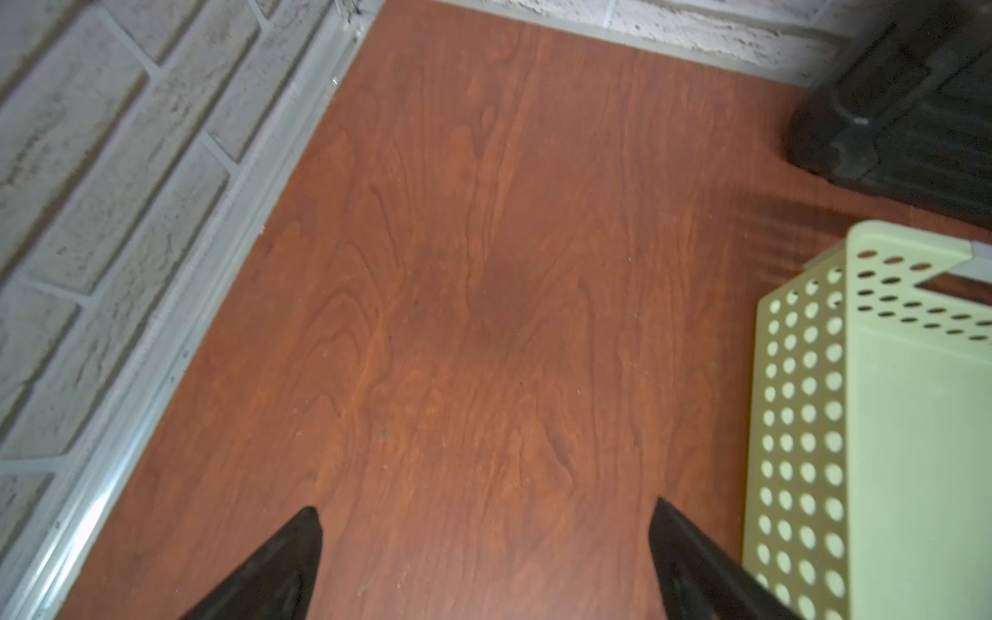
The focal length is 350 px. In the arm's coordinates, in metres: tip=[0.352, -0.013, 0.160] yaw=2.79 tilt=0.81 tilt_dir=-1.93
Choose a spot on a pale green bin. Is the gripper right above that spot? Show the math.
Pale green bin: pixel (869, 511)
Going straight down, the gripper lands at: (488, 471)
Gap right in the image ≈ 0.250 m
Gap up in the image ≈ -0.022 m
Image right, in the arm's axes = (cos(yaw), sin(yaw)) = (cos(2.79), sin(2.79)) = (-0.939, 0.344)
Image up, in the arm's axes = (-sin(yaw), cos(yaw)) = (-0.344, -0.939)
Move = gap right * image right + gap up * image up = 0.250 * (-0.939, 0.344) + (-0.022) * (-0.344, -0.939) = (-0.227, 0.107) m
Goal = tip + move = (0.352, -0.013) + (-0.227, 0.107) = (0.125, 0.094) m
Distance to move = sqrt((-0.227)^2 + 0.107^2) = 0.251 m
Lined up (within 0.02 m)? 0.251 >= 0.02, so no
